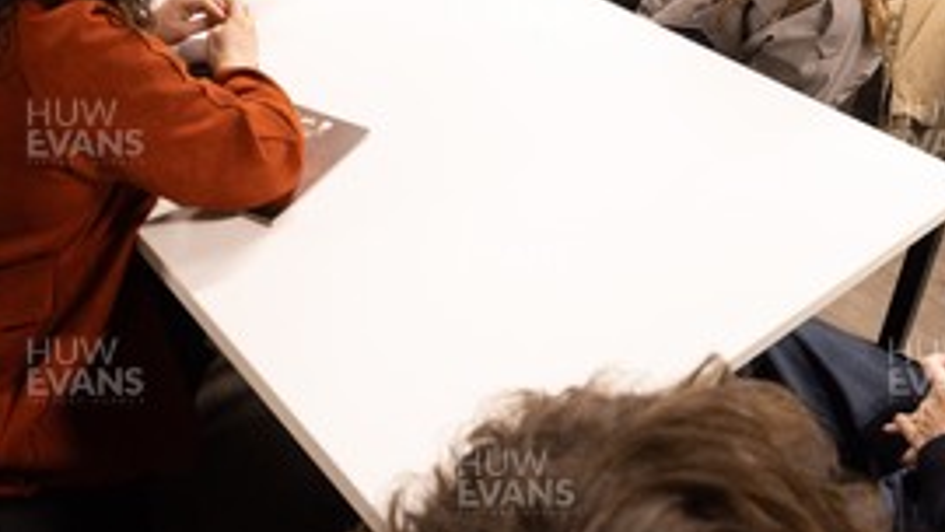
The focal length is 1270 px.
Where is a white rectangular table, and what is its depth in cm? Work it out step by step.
Location: (502, 187)
Edges: (159, 215), (915, 264)
Size in pixels = √((915 - 159)² + (264 - 215)²) = 758 px
Actual size ≈ 95.1 cm
Distance from the camera = focal length × actual size / size in pixels = 1270 × 95.1 / 758 = 159.3 cm
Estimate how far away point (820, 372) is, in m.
1.615
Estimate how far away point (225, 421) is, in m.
2.118
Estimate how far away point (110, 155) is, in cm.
137.8
